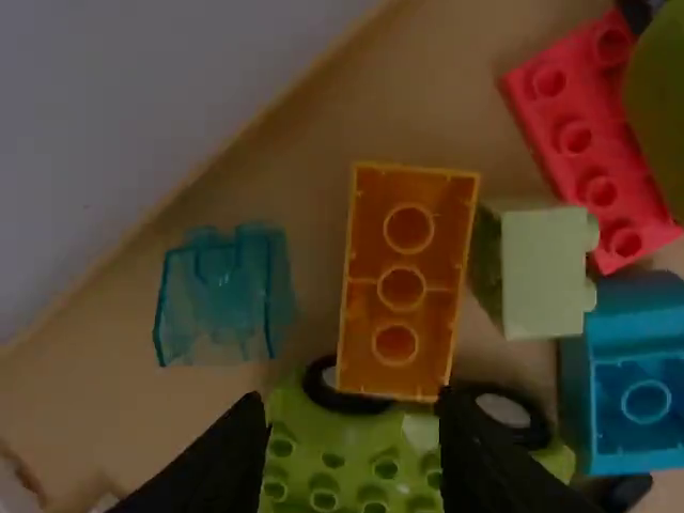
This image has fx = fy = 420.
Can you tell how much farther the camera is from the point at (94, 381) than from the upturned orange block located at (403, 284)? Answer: 35 mm
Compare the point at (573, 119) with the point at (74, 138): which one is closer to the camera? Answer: the point at (573, 119)
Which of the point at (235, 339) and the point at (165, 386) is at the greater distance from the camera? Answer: the point at (165, 386)
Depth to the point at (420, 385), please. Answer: 122 mm
